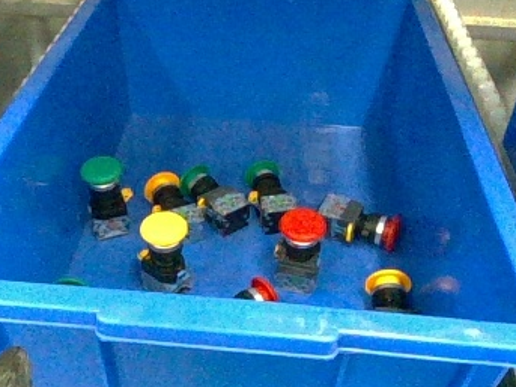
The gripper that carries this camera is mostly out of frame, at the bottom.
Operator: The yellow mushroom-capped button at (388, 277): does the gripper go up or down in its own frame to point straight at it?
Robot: down
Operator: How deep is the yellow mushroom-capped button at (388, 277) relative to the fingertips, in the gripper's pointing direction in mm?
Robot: about 355 mm
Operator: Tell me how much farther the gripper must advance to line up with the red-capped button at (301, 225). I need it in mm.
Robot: about 388 mm
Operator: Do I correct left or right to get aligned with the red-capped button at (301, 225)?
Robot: right
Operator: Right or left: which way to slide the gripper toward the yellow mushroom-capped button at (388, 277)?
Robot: right
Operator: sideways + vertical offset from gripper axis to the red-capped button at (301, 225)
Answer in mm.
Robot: right 64 mm / down 182 mm
